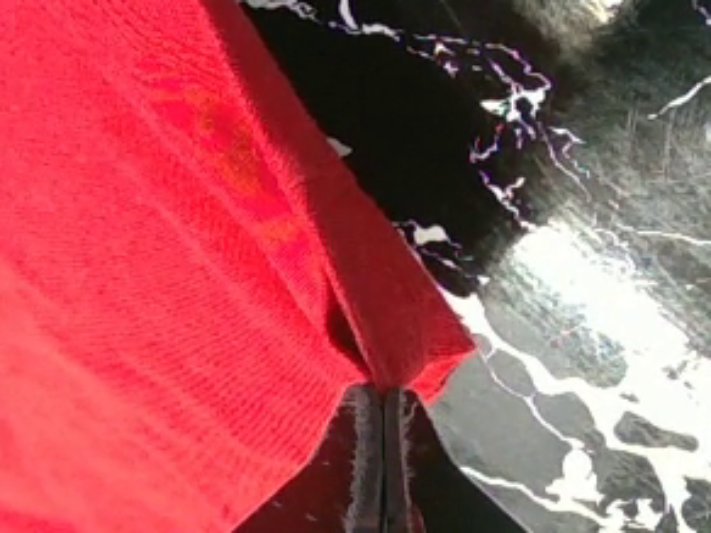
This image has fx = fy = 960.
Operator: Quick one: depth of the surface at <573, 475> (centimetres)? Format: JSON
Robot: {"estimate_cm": 21.5}
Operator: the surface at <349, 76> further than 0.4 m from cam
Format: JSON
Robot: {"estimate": false}
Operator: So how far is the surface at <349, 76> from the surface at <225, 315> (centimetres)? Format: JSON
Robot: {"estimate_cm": 8.3}
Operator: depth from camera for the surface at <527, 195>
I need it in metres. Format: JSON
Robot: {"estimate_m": 0.174}
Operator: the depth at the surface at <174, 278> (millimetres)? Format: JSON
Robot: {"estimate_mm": 239}
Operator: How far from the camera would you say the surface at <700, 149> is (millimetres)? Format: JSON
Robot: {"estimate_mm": 152}
